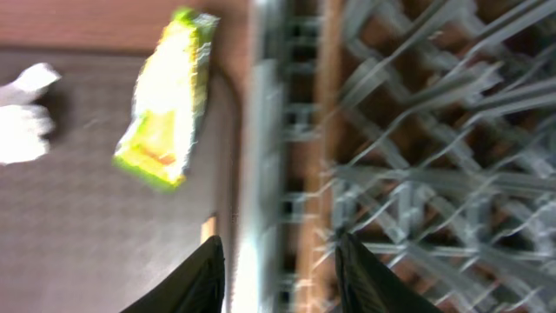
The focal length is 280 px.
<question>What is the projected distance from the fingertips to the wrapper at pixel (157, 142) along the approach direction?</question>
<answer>12.9 centimeters</answer>
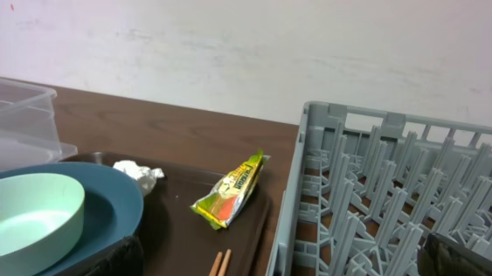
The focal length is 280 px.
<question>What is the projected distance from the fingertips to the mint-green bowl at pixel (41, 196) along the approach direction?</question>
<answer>18.3 centimeters</answer>
